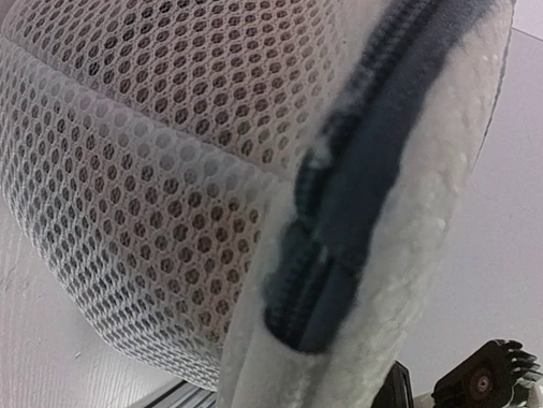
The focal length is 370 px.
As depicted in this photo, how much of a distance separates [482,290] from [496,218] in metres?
0.149

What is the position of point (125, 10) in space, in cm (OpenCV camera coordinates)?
(-3.3, -4.3, 7.0)

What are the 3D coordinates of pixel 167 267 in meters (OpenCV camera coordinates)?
(-0.019, 0.012, 0.066)

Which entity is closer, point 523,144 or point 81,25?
point 81,25

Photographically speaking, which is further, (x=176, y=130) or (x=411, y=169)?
(x=176, y=130)

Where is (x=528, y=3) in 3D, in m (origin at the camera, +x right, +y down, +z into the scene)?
(0.518, -0.413, 0.540)

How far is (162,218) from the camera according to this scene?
6.5 centimetres

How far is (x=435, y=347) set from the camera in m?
0.666

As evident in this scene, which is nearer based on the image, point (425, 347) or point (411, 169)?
point (411, 169)

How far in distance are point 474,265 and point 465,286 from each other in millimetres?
46

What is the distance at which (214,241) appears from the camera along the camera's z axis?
63 mm

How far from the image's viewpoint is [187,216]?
6.4 cm

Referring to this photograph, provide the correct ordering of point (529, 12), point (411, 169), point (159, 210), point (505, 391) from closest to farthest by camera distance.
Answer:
point (411, 169), point (159, 210), point (505, 391), point (529, 12)

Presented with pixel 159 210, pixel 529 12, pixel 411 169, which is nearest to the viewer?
pixel 411 169

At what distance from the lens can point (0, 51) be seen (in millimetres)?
77

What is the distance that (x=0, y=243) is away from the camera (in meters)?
0.112

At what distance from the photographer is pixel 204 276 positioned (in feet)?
0.212

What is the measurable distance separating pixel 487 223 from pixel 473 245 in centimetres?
5.2

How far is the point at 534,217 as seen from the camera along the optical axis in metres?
0.616

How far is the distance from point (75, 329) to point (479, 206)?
0.714m

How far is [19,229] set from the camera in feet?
0.394

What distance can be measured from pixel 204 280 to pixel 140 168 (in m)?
0.024

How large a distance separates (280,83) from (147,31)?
0.032 meters
